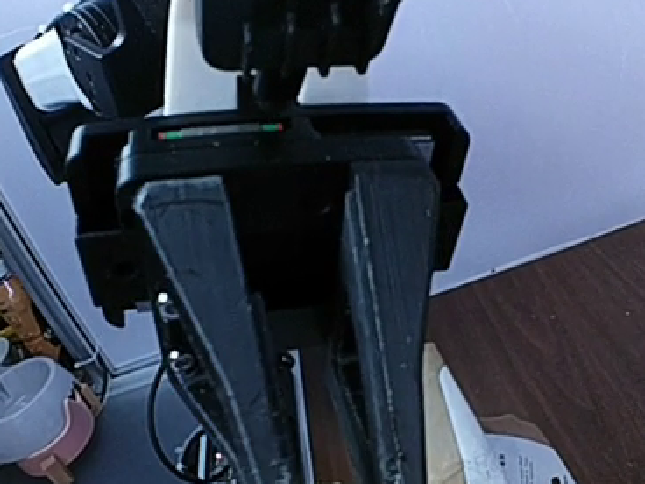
Which is farther out, the surface at 223,302 or the surface at 4,314? Answer: The surface at 4,314
In this picture, how far from the camera is the surface at 607,167? Answer: Around 0.737 meters
What depth does the camera see the surface at 95,20 at? Answer: Around 0.226 meters
how much deeper in the frame is the surface at 186,469 than the surface at 372,311 Answer: Around 0.494 meters
Please report the distance between the lens and the surface at 603,316. Answer: Around 0.603 meters
What is the distance between the surface at 223,302 and the surface at 372,311, measured point to point? Answer: Around 0.029 meters
Say how far the surface at 4,314 is from the surface at 186,469. Answer: Around 0.360 meters
